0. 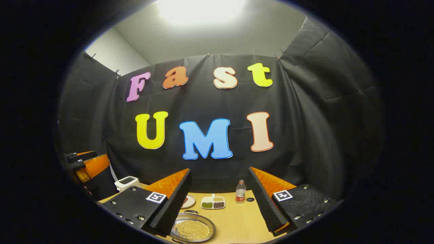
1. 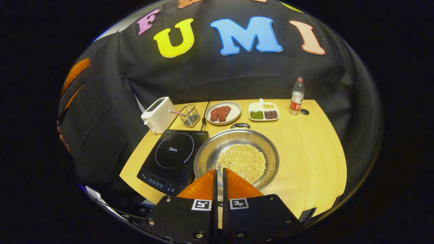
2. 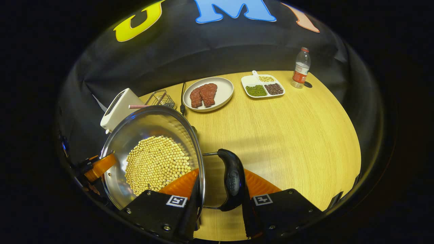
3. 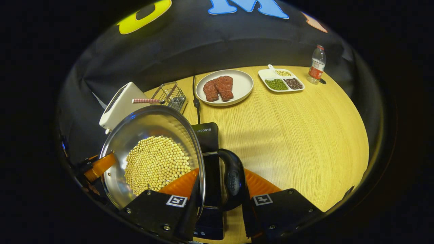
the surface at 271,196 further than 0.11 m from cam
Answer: No.
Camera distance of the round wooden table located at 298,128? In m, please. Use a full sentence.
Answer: The round wooden table located at 298,128 sits 0.230 m from the camera.
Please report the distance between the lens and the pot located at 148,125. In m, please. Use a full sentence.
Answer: Along the camera's viewing axis, the pot located at 148,125 is 0.207 m out.
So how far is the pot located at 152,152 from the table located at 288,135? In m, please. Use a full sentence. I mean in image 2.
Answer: The actual distance between the pot located at 152,152 and the table located at 288,135 is close to 0.352 m.
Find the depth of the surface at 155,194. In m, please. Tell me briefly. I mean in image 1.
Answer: The depth at the surface at 155,194 is 0.298 m.
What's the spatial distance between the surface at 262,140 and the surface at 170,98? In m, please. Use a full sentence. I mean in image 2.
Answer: The segment joining the surface at 262,140 and the surface at 170,98 has a length of 0.361 m.
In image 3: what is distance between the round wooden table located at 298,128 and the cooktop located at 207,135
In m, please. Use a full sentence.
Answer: A string stretched from the round wooden table located at 298,128 to the cooktop located at 207,135 would measure 0.235 m.
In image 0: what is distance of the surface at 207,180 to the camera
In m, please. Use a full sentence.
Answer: Seen from the camera, the surface at 207,180 lies at a depth of 0.682 m.
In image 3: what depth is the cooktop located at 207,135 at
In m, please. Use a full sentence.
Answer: The cooktop located at 207,135 is at a depth of 0.221 m.
